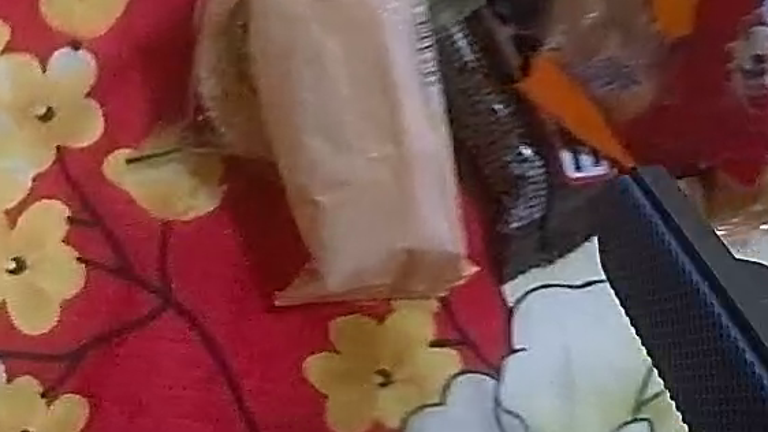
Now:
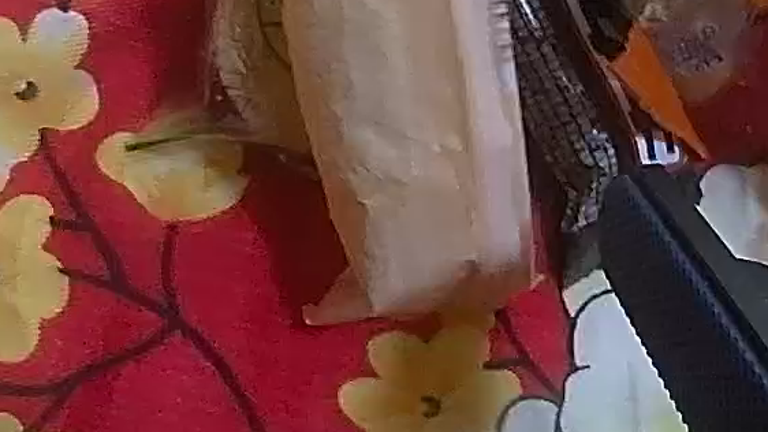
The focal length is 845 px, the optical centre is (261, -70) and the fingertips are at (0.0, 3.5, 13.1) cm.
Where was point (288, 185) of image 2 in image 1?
[260, 190]
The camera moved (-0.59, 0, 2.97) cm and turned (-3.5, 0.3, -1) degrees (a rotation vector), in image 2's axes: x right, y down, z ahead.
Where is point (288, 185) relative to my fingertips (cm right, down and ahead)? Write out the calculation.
Match in image 1: (260, 190)
Lens distortion: small
Corrected for the turn = (260, 190) rotated by (3.5, -0.3, 1) degrees = (252, 134)
Parallax in y = 134 − 185 = -51 px
Pixels from centre = 134 − (-70) = 204 px
Depth = (focal length × move down − pixels from centre × move ahead) / parallax = (845 × 0 − 204 × 2.97) / (-51) = (0 − 605.88) / (-51) = -605.88 / (-51) = 11.9 cm
Right of the camera = (x − centre x) × depth / focal length = (288 − 261) × 11.9 / 845 = 0.4 cm
Down from the camera = (y − centre y) × depth / focal length = (185 − (-70)) × 11.9 / 845 = 3.6 cm
Offset = (right, down, depth) − fingertips = (0.4, 3.6, 11.9) − (0.0, 3.5, 13.1) = (0.4, 0.1, -1.2) cm
Would closing now pinch that exact spot? yes
